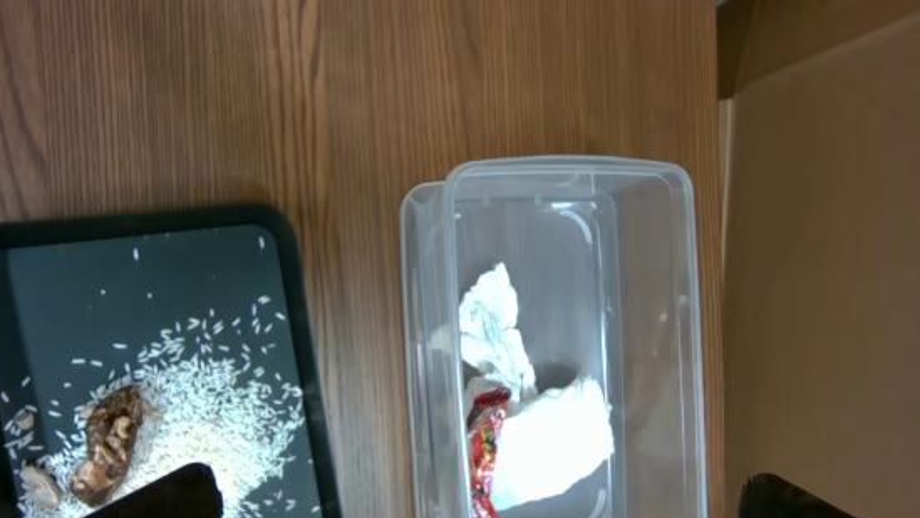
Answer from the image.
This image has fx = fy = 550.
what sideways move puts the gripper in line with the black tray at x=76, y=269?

Left by 0.245 m

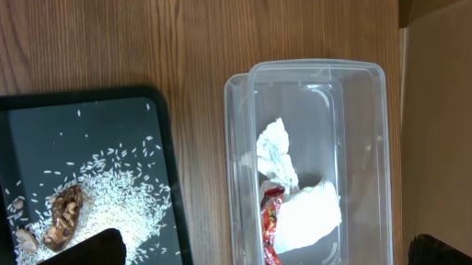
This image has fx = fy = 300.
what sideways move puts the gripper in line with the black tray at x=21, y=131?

Left by 0.264 m

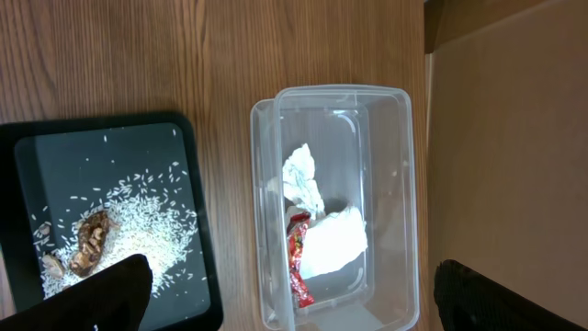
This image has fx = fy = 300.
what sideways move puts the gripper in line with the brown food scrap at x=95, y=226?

Left by 0.217 m

